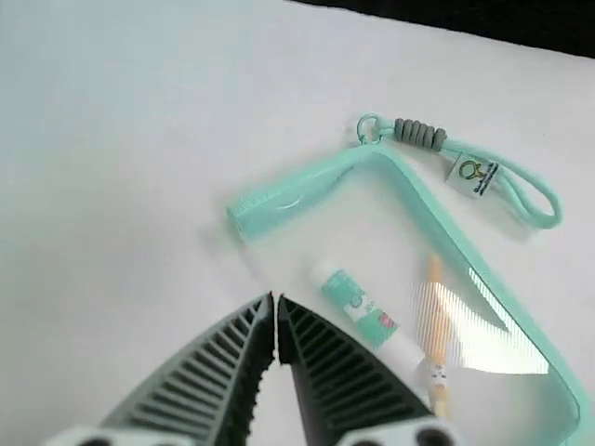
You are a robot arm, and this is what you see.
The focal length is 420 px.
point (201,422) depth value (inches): 3
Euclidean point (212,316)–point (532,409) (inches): 8
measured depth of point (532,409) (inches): 10
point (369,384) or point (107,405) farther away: point (107,405)
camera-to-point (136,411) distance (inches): 3
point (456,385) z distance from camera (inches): 10
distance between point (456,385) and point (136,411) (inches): 9
